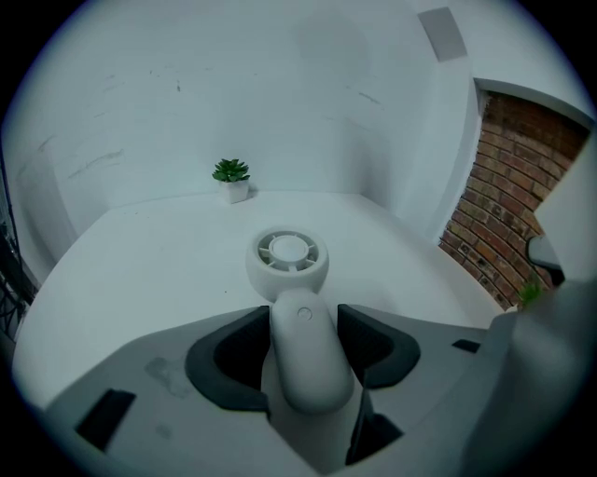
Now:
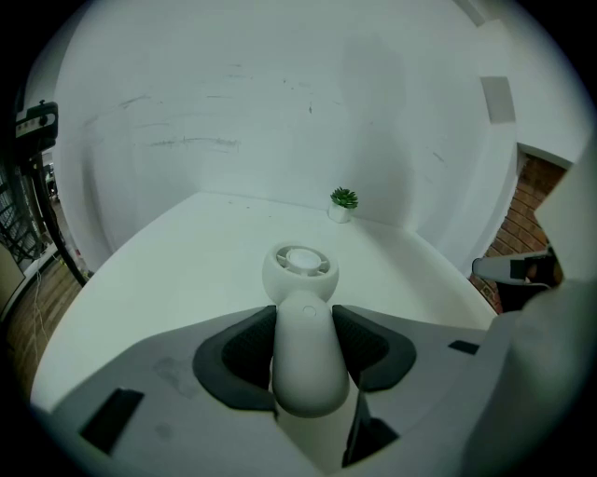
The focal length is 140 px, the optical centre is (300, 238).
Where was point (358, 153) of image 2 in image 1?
[245, 114]
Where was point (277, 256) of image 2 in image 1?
moved
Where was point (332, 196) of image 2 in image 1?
[214, 172]
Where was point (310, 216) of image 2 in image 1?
[197, 204]
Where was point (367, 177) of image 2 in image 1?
[267, 139]
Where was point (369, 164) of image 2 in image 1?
[264, 123]
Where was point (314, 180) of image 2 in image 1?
[201, 161]
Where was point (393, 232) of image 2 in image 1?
[319, 199]
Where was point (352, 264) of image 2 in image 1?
[203, 254]
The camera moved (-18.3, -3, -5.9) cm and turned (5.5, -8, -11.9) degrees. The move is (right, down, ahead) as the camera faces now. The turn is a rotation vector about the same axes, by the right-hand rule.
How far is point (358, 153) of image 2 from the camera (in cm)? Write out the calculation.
Match in image 1: (245, 114)
Lens distortion: too large to triangulate
Estimated depth ≈ 32.7 cm
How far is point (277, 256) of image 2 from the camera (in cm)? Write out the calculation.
Match in image 1: it moved, so can't triangulate
Estimated depth ≈ 10.7 cm
